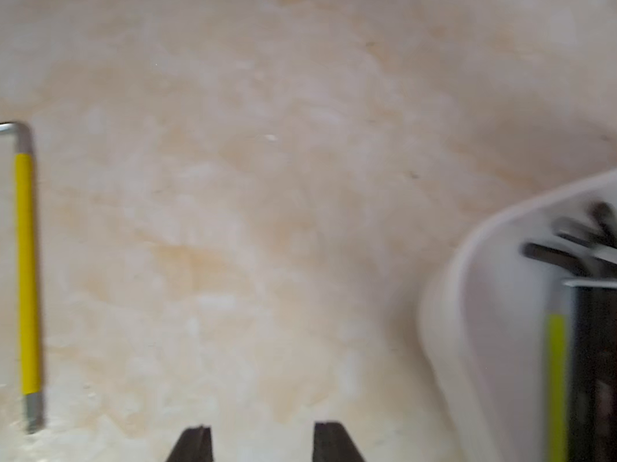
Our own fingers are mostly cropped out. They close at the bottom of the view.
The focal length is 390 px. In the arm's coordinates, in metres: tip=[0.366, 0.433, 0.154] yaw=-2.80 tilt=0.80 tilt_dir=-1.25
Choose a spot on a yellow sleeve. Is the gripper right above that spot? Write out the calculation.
Yellow sleeve: pixel (28, 277)
Where the gripper would land: (250, 415)
Offset right in the picture ≈ -0.137 m
Offset up in the picture ≈ 0.071 m
Picture right, in the arm's axes = (cos(yaw), sin(yaw)) = (cos(-2.80), sin(-2.80)) = (-0.942, -0.335)
Picture up, in the arm's axes = (-sin(yaw), cos(yaw)) = (0.335, -0.942)
Move = offset right · picture right + offset up · picture up = -0.137 · (-0.942, -0.335) + 0.071 · (0.335, -0.942) = (0.153, -0.021) m
Target = tip + move = (0.366, 0.433) + (0.153, -0.021) = (0.519, 0.412) m
Distance to move = √(0.153² + (-0.021)²) = 0.154 m
Lined up (within 0.02 m)? 0.154 ≥ 0.02, so no
